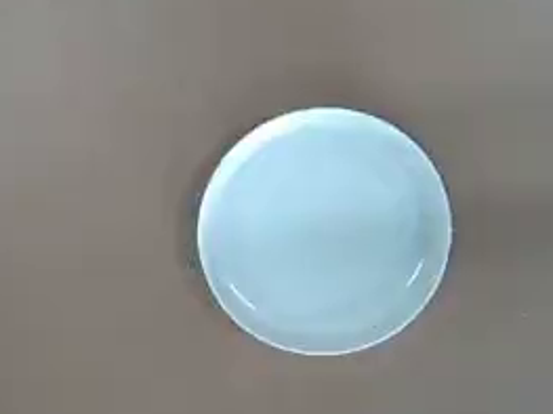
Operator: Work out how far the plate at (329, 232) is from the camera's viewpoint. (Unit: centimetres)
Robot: 62.2 centimetres
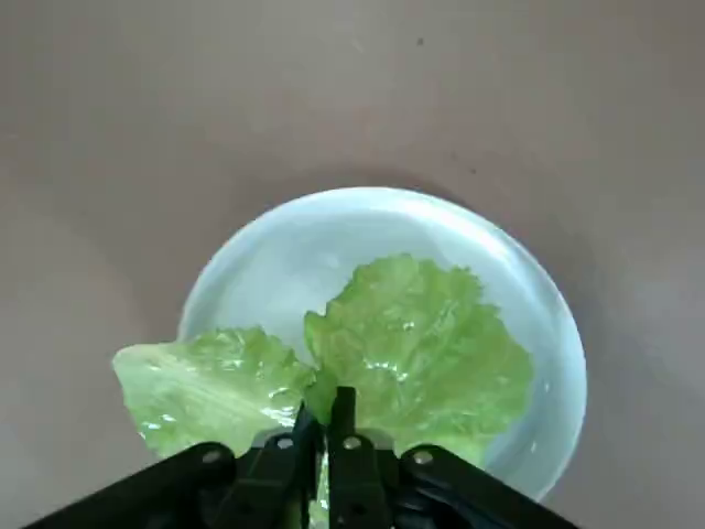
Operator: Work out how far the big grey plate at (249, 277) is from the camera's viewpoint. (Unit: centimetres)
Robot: 20.5 centimetres
